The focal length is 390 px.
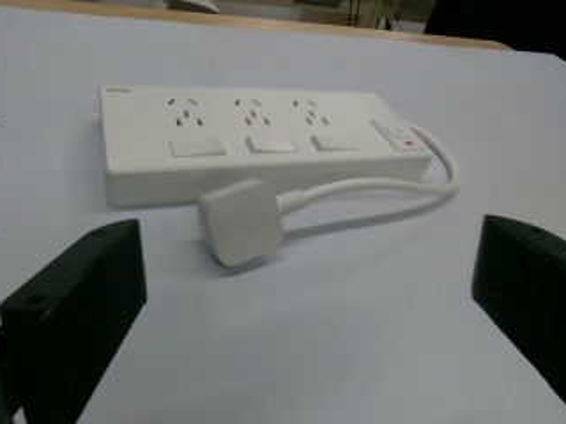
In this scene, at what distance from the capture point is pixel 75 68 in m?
0.292

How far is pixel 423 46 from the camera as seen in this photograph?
53.1 centimetres

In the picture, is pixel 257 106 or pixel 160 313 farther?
pixel 257 106

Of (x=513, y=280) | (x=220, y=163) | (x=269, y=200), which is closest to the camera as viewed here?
(x=513, y=280)

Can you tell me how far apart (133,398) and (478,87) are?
487 mm

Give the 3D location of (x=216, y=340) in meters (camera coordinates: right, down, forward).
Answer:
(-0.028, 0.055, 0.163)

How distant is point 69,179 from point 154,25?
0.243 m

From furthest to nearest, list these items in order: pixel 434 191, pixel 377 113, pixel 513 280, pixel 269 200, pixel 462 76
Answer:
pixel 462 76 → pixel 377 113 → pixel 434 191 → pixel 269 200 → pixel 513 280

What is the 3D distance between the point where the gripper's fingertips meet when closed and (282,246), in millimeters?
98

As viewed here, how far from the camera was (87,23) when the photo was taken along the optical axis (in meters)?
0.351

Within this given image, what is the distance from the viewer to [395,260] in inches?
8.80

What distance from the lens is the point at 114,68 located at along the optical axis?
0.304 metres

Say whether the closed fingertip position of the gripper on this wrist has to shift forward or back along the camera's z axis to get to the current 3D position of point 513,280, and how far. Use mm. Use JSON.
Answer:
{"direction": "back", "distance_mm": 28}

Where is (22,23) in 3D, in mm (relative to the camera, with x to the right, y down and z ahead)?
(-226, -163, 321)

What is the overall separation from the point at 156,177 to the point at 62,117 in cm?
10.2

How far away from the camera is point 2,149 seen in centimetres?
21.3

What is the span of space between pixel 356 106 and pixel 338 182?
0.113 metres

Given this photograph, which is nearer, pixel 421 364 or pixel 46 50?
pixel 421 364

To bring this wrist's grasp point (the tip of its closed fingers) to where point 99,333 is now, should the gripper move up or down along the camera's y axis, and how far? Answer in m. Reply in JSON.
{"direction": "down", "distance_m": 0.017}

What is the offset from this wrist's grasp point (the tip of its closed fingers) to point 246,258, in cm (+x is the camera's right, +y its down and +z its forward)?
(-2.3, 1.5, 7.3)

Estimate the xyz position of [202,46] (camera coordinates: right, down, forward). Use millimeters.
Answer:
(-79, -161, 371)

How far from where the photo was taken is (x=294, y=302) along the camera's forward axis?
0.610 ft

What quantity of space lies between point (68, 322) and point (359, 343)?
141 millimetres

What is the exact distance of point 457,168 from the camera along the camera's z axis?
0.301 meters

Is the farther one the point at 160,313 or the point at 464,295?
the point at 464,295

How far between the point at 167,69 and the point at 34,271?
217mm

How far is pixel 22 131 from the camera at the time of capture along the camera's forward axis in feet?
0.743
